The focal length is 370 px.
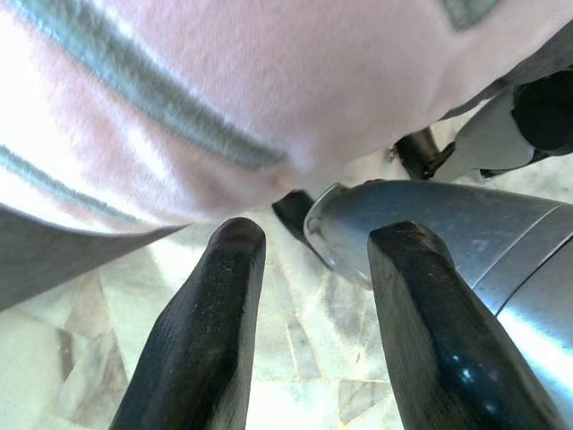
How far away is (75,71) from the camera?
7.3cm

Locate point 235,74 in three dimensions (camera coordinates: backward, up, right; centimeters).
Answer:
(-7.5, 2.9, -1.1)

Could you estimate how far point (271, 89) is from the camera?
79mm

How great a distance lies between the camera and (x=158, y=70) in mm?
74

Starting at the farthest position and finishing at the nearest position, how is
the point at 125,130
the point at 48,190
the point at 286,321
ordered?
the point at 286,321 → the point at 48,190 → the point at 125,130

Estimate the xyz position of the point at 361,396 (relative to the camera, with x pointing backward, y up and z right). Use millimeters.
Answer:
(-730, -370, 144)

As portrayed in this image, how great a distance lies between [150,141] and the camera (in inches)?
3.34

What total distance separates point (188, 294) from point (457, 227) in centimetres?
14.2

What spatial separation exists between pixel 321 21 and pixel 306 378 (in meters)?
0.743

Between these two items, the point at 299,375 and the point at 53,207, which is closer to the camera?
the point at 53,207

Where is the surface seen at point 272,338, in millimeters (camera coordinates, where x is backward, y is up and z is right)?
(-700, -241, -33)

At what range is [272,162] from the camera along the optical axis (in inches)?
4.10

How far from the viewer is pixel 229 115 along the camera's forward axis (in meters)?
0.084

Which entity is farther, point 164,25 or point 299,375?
point 299,375

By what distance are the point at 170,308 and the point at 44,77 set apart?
53mm

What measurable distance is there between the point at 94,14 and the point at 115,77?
12mm

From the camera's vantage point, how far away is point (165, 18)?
6.6 cm

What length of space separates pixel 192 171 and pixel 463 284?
69 millimetres

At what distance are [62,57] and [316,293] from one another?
67.0cm

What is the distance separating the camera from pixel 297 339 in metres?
0.711

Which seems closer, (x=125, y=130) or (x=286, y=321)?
(x=125, y=130)

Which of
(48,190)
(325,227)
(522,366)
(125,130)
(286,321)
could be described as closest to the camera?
(522,366)

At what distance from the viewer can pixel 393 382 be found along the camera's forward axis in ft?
0.276
